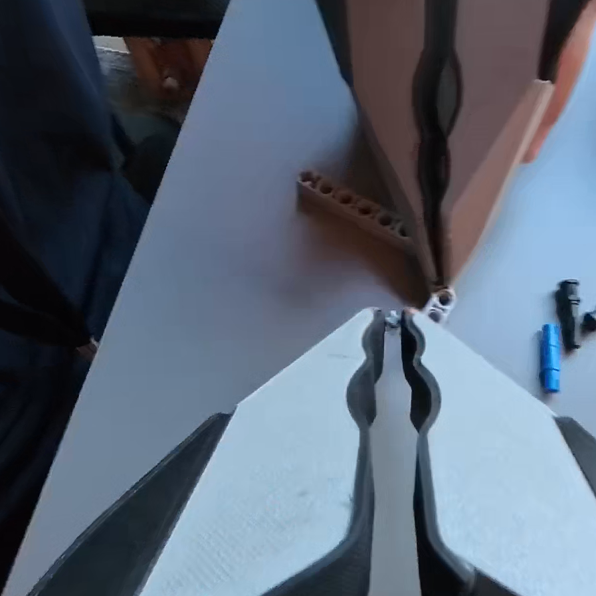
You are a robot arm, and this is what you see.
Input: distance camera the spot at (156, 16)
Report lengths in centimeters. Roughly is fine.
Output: Roughly 37cm.
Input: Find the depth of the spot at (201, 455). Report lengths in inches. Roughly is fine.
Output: It's about 3in away.
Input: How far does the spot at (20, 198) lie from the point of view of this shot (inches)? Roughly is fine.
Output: Somewhere near 9in.
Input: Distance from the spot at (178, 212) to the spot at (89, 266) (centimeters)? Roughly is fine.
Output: Approximately 7cm.
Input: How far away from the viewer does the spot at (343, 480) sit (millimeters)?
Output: It's roughly 79mm from the lens.
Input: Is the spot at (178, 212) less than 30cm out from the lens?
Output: Yes.
